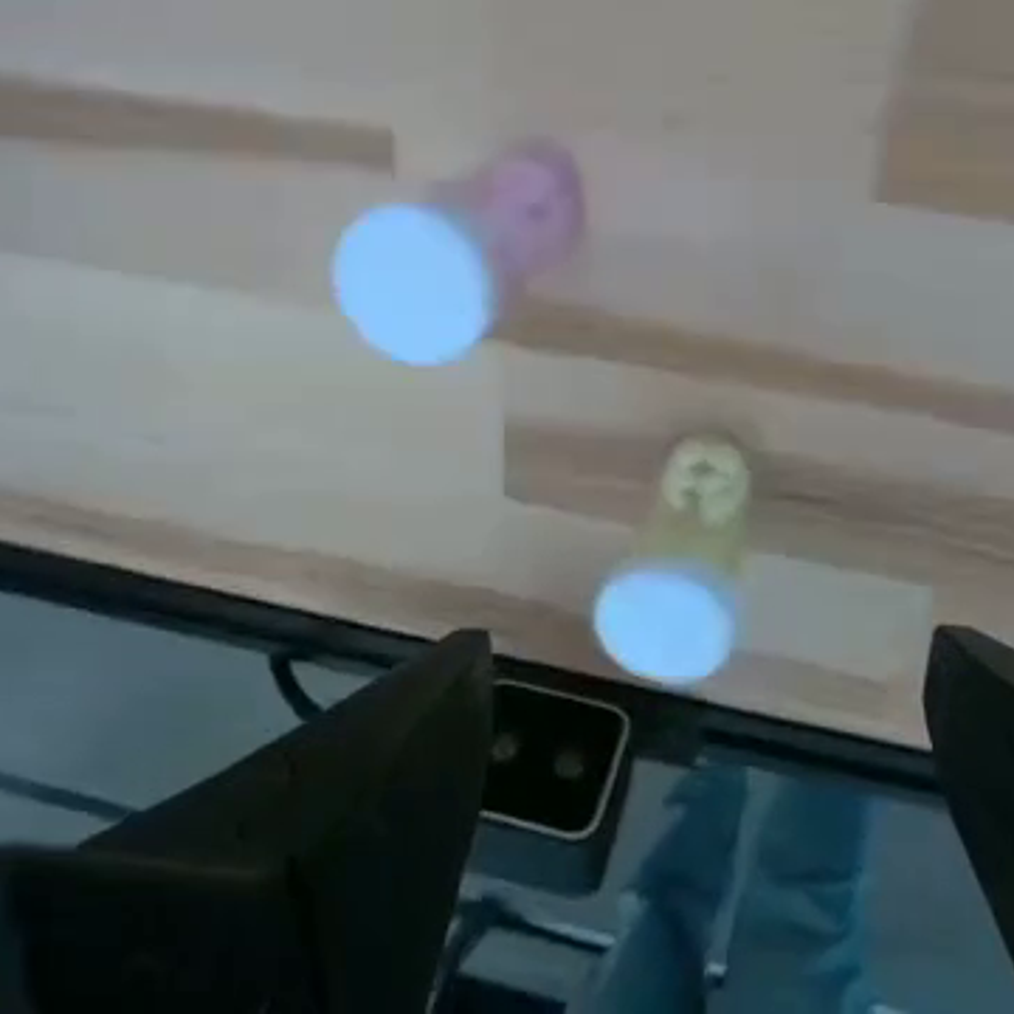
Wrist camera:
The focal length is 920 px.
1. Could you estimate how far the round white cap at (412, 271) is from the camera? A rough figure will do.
The estimated depth of the round white cap at (412, 271) from the camera is 139mm.
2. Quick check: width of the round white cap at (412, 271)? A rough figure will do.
A gripper closing on the round white cap at (412, 271) needs an opening of about 25mm.
